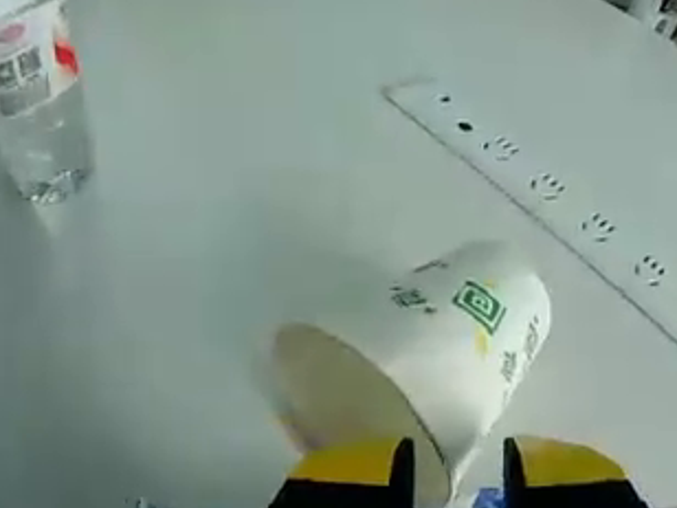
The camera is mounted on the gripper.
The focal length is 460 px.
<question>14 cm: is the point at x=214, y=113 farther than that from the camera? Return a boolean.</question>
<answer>True</answer>
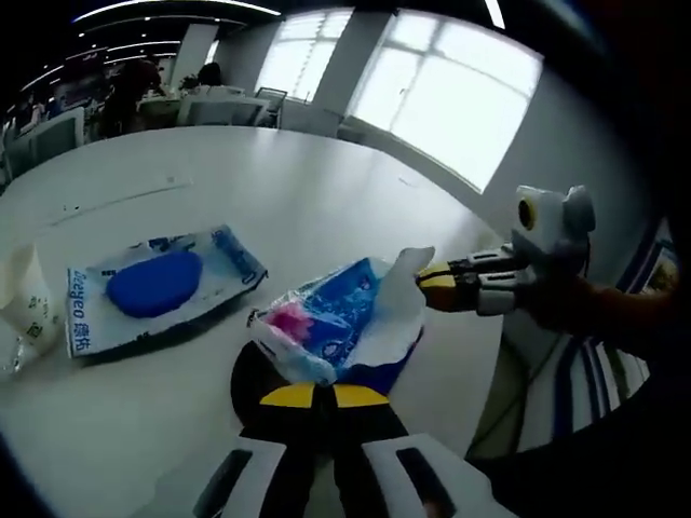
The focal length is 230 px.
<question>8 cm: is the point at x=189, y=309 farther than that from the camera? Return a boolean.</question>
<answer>True</answer>
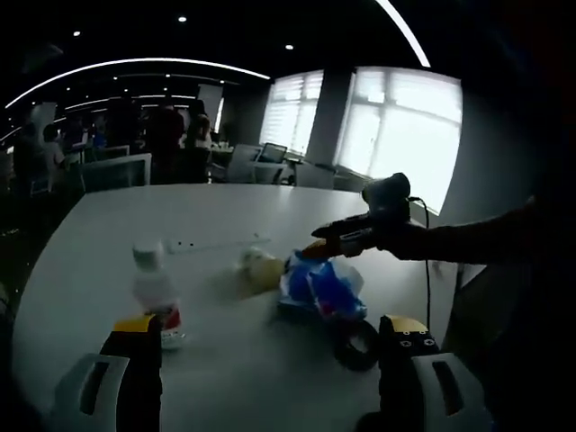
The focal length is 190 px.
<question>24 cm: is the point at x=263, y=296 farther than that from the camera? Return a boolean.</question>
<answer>True</answer>
